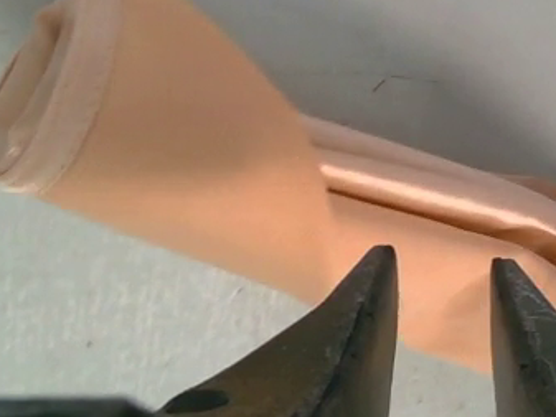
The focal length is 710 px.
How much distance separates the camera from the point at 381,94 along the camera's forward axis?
0.812 feet

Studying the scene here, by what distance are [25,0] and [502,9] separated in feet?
0.52

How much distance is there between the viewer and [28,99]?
16.3cm

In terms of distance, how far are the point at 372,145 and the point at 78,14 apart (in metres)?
0.10

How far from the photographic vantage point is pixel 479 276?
9.45 inches

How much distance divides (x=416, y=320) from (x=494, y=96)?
0.09 metres

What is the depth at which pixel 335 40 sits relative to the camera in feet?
0.76

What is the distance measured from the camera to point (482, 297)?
0.25 m

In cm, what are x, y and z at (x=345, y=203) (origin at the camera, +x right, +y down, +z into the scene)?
(2.1, -0.1, 21.0)

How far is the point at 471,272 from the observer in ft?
0.78

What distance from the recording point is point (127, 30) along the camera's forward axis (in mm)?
154

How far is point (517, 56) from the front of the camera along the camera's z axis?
10.49 inches

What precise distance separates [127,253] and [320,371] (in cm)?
15.6

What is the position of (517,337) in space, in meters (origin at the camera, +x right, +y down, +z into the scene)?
(0.033, 0.018, 0.094)

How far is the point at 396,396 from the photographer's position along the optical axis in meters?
0.32

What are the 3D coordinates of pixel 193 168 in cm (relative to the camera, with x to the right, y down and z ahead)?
(-1.7, -0.9, 16.5)
